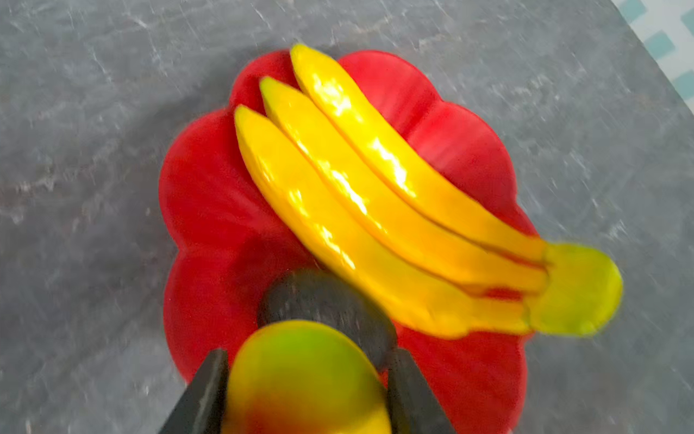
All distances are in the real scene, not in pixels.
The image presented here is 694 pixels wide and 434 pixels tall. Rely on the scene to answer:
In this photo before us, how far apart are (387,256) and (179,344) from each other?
136 millimetres

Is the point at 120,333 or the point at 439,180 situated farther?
the point at 439,180

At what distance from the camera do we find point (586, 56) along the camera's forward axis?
0.458m

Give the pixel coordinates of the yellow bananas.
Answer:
(368, 189)

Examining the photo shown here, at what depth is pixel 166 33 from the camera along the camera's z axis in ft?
0.883

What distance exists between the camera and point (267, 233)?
0.256 m

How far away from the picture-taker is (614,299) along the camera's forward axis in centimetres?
19.1

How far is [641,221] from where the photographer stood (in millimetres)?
401

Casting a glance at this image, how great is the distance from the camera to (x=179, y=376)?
218 millimetres

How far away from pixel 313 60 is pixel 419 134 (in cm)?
10.6

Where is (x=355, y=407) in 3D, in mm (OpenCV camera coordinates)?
(1, 38, 85)

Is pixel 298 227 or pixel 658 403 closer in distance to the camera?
pixel 298 227

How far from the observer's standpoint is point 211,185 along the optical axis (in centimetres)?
22.0

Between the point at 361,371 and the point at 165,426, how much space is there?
4.3cm

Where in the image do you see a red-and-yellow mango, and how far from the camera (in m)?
(305, 415), 0.080 m

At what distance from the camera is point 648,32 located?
0.537 meters

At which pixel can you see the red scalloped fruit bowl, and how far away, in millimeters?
[210,200], 220 millimeters

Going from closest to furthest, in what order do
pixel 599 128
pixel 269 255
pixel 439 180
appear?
pixel 269 255
pixel 439 180
pixel 599 128

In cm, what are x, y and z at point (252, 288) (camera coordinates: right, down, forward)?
(-6.2, 4.2, 23.4)

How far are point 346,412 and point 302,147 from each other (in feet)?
0.558
